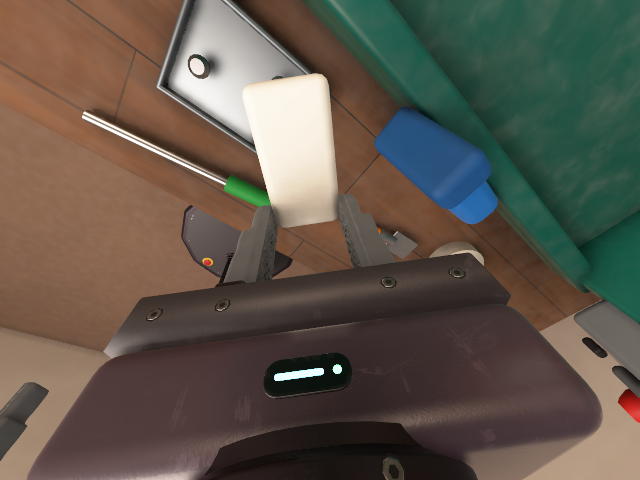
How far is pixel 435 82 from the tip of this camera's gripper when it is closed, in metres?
0.22

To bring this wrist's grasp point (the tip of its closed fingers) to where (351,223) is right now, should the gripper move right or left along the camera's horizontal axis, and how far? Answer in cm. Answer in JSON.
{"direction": "right", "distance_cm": 2.6}

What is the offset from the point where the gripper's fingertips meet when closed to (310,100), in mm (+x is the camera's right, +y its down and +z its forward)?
(4, -52, -42)

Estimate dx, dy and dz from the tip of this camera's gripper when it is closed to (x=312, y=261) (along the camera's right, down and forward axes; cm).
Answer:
(-0.7, 6.4, 34.0)

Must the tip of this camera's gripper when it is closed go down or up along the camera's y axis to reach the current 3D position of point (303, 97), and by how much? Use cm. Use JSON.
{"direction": "up", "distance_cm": 5.3}

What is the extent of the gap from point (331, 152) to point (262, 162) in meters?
0.04

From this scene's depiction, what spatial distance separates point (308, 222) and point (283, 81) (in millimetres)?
80

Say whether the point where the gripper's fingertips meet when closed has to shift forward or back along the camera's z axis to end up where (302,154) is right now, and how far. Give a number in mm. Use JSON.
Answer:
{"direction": "back", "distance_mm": 27}

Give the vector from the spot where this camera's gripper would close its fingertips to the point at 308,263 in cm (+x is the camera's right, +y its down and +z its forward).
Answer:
(-1.5, 6.8, 34.2)

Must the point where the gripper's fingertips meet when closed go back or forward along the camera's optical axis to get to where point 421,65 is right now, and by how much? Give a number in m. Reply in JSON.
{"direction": "forward", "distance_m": 0.084}

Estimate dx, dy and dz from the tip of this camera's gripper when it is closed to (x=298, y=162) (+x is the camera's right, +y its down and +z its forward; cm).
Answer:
(-0.4, -2.6, -2.5)

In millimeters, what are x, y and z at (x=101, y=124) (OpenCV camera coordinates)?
(-291, -154, 318)

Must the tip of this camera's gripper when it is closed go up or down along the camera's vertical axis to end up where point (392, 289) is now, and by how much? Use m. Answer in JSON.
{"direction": "down", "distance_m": 0.033}

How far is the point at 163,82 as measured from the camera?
0.29 metres

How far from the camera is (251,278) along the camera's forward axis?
0.10 metres

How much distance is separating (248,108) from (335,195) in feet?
0.22

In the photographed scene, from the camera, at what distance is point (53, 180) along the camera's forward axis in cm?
111.5

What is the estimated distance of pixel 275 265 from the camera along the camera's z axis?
117.3 cm

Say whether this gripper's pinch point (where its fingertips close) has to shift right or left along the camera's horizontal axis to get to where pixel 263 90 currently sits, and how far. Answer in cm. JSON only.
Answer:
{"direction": "left", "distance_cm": 1.9}

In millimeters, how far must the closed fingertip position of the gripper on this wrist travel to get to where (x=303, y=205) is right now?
10
